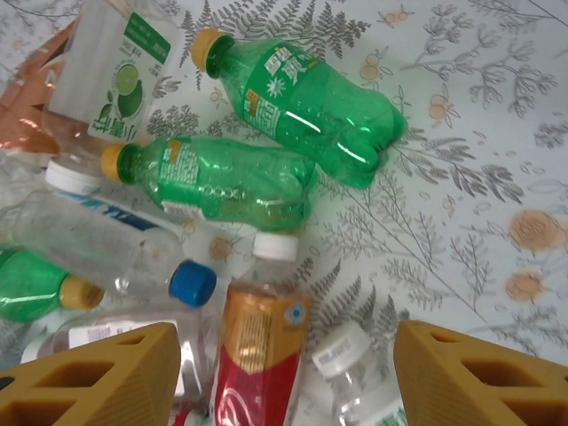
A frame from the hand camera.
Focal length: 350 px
[request] Measure the width of the lime-labelled bottle at column 282, row 90 from the image.
[reply] 5.7 centimeters wide.
[request] Give me the range from the camera to the lime-labelled bottle at column 282, row 90.
[reply] It's 21.4 centimeters away.
